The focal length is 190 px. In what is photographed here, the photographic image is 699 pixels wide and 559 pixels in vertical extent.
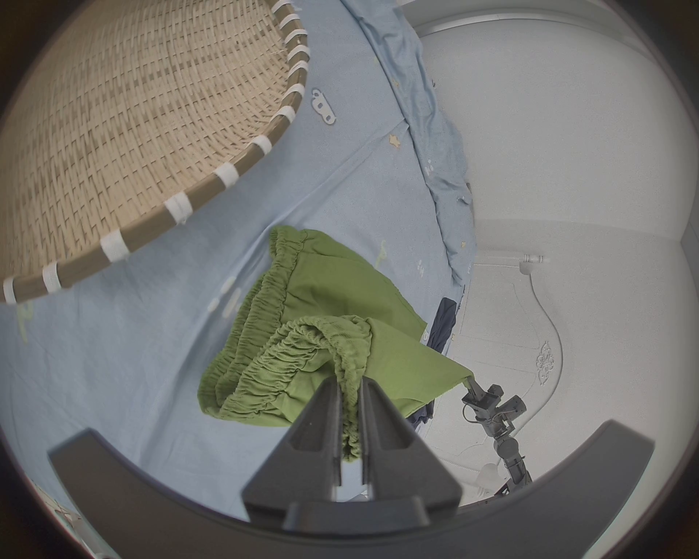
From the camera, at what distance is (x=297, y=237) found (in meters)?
0.17

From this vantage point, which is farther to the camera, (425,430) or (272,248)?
(425,430)

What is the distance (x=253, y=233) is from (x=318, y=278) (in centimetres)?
7.3

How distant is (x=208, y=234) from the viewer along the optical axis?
12.1cm

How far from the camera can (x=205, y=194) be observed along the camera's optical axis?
0.06 meters

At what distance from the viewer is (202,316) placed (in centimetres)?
12.1

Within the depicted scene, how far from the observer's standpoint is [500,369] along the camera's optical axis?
761 millimetres

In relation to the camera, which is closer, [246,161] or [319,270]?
[246,161]

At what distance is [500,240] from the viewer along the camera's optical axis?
49.98 inches

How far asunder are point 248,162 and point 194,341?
0.13 m

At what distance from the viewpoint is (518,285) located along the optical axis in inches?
37.13

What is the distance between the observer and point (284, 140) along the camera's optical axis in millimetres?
159

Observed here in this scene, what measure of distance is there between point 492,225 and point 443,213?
1330mm

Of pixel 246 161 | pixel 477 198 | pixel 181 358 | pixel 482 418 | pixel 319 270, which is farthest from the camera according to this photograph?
pixel 477 198

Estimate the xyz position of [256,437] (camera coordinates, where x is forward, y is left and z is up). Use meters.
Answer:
(0.160, 0.105, -0.178)

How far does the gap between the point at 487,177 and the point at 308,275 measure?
1698 mm

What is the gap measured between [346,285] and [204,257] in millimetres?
136

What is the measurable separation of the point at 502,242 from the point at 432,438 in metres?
1.46

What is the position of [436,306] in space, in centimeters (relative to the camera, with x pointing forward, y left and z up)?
(62.8, -30.6, -9.4)

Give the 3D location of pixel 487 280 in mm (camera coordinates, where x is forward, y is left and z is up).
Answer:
(1089, -918, 0)

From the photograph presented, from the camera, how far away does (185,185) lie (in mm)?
86

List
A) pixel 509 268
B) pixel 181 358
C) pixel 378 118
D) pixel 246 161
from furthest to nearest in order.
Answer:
pixel 509 268, pixel 378 118, pixel 181 358, pixel 246 161

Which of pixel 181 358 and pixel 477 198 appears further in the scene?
pixel 477 198
